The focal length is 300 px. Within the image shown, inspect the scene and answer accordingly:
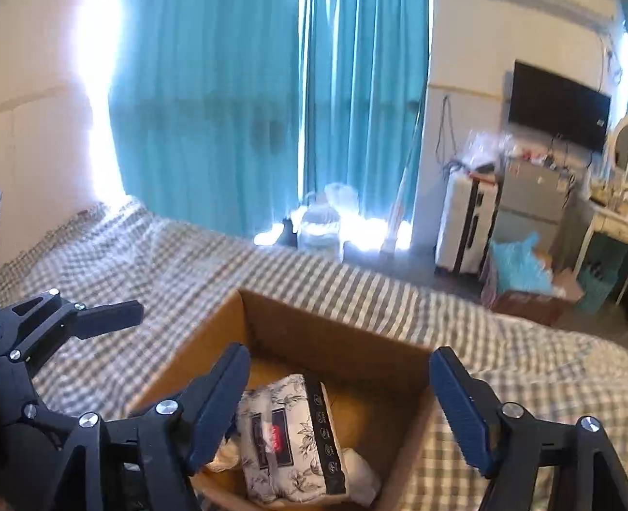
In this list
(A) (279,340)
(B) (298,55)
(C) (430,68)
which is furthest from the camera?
(B) (298,55)

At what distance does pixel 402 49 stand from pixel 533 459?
2.244 m

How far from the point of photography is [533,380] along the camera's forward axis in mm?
241

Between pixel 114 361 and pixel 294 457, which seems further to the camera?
pixel 114 361

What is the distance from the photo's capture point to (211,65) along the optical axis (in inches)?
49.46

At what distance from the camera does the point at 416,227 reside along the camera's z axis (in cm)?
208.4

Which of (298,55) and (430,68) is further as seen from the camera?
(298,55)

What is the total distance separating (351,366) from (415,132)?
197.7cm

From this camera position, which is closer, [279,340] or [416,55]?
[279,340]

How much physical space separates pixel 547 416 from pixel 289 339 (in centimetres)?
29.2

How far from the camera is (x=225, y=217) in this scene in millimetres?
1690

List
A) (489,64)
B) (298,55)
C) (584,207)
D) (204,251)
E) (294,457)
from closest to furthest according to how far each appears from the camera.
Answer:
1. (294,457)
2. (204,251)
3. (584,207)
4. (489,64)
5. (298,55)

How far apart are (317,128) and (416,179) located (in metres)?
0.835

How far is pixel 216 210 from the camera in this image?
5.277 feet

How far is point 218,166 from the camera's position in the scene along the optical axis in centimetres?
153.8

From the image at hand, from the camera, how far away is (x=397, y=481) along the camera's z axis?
17.8 cm

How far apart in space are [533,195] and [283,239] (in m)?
1.609

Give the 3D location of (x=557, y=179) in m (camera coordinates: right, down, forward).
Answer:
(1.321, -0.440, 1.194)

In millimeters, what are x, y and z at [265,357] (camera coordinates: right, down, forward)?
(-62, 126, 356)

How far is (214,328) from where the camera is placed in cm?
27.8

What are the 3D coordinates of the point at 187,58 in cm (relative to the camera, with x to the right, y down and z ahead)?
(-62.6, -94.3, 110.9)

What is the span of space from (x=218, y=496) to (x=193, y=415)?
0.489 feet

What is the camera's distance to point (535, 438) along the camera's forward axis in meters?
0.053
